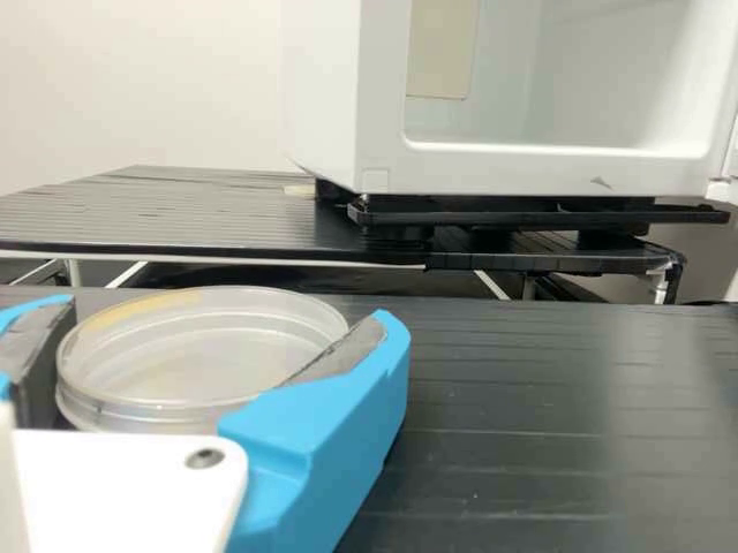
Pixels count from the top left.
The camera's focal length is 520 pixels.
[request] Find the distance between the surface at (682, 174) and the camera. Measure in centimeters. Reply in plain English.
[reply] It's 37.2 cm away.
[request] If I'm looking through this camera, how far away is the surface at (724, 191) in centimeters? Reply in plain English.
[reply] Maybe 38.4 cm.
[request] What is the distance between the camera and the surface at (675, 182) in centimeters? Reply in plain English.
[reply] Estimated at 37.2 cm.
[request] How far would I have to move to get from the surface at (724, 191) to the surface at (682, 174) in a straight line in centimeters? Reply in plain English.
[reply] About 4.2 cm, straight-line.
